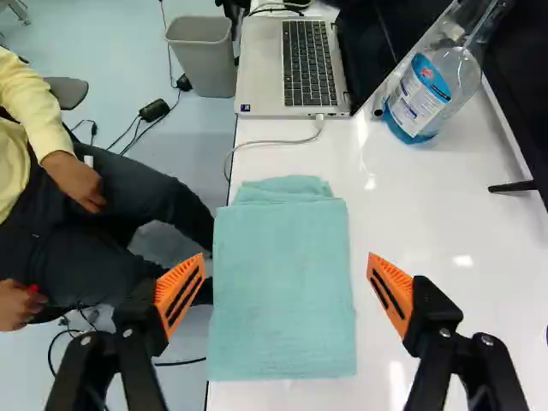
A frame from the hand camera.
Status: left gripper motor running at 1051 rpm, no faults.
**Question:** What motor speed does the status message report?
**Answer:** The left gripper motor is reported to be running at 1051 rpm.

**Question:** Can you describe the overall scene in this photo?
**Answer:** A glossy white table holds a folded teal cloth, an open laptop and a clear bottle of blue liquid, with two orange-and-black gripper arms reaching in from the bottom. To the left, a person in a yellow top and dark trousers sits beside the table. A grey bin and some black cables are on the pale floor.

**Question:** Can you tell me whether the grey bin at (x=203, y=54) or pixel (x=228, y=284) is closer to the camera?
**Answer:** pixel (x=228, y=284)

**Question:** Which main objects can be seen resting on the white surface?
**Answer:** Laptop, folded cloth, bottle of blue liquid

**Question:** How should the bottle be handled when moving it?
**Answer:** Keep it upright with a steady grip

